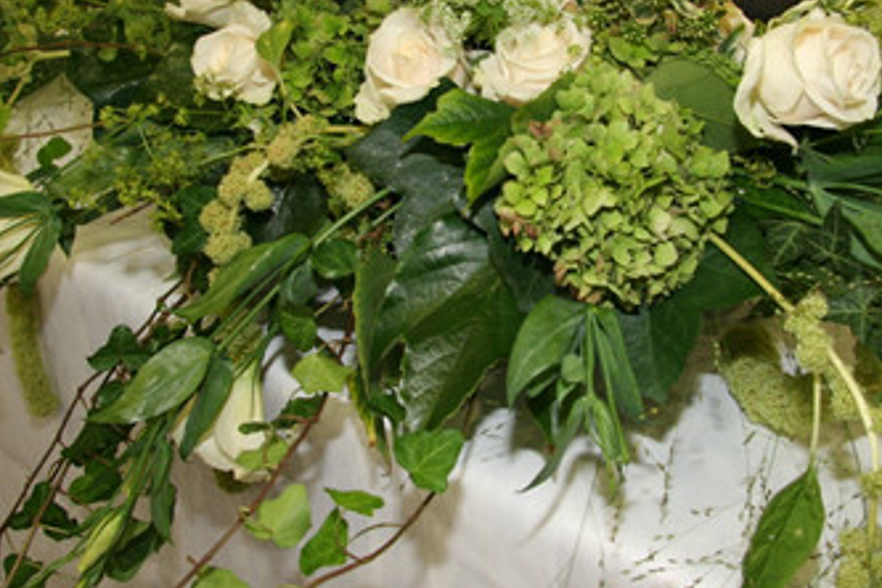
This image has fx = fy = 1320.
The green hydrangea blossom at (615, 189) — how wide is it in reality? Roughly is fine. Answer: Approximately 15 centimetres.
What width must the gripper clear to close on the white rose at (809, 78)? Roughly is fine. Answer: Looks like 9 centimetres.
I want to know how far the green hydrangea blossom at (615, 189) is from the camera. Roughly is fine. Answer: About 85 centimetres.
